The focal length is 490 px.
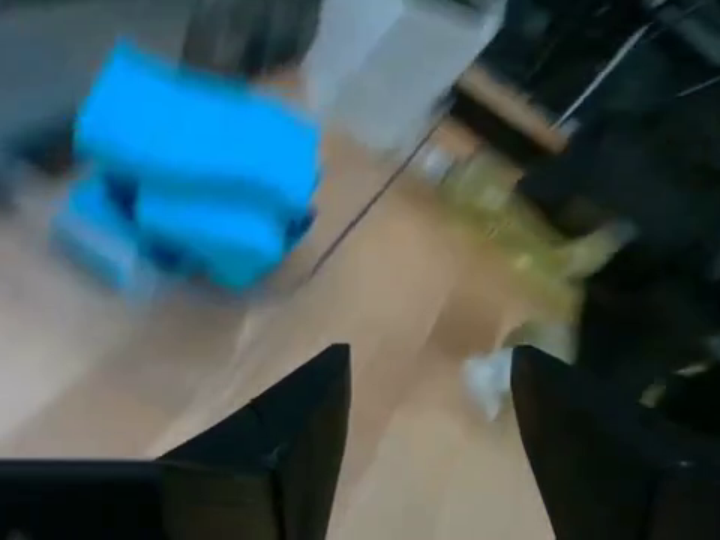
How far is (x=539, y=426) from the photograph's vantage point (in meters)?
0.080

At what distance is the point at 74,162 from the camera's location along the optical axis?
1.025 feet

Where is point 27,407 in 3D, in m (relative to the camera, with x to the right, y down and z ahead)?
(-0.148, 0.061, 0.221)

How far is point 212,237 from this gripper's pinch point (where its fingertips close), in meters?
0.155

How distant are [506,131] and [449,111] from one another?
76mm

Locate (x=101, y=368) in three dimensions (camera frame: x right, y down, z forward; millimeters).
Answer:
(-128, 49, 245)

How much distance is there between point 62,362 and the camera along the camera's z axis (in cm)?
23.9

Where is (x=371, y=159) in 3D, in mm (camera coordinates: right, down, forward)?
(11, -106, 468)

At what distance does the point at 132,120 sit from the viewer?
0.228 meters

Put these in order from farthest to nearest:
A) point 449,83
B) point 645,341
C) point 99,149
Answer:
point 449,83 → point 99,149 → point 645,341

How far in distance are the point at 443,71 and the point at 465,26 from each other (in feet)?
0.121

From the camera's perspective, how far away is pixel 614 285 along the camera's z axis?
19.0 cm

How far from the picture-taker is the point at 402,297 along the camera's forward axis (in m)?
0.368

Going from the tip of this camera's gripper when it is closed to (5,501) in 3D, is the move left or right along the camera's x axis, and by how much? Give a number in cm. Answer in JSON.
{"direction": "left", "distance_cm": 4.2}

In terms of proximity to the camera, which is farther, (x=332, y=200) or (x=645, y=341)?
(x=332, y=200)

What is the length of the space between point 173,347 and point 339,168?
0.232m

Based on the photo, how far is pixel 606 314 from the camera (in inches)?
7.57

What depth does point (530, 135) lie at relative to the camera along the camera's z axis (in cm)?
60.7

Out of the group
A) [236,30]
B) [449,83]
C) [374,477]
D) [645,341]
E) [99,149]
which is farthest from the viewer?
[449,83]

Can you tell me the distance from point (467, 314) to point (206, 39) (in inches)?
10.58

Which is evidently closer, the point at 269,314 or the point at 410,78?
the point at 269,314

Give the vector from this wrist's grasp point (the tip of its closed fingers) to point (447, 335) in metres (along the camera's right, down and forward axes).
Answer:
(0.051, 0.029, 0.255)

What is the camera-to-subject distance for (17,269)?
25.8 centimetres

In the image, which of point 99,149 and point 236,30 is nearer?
point 99,149

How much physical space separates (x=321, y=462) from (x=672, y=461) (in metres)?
0.050

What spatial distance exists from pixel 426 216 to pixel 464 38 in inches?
6.01

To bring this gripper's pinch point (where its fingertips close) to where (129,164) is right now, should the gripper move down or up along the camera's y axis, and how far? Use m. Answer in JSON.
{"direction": "up", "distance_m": 0.067}
